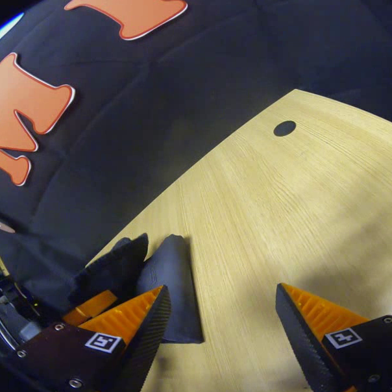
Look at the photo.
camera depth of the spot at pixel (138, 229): 642 millimeters
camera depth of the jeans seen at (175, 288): 318 millimeters
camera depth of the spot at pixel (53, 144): 446 millimeters
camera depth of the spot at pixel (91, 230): 705 millimeters
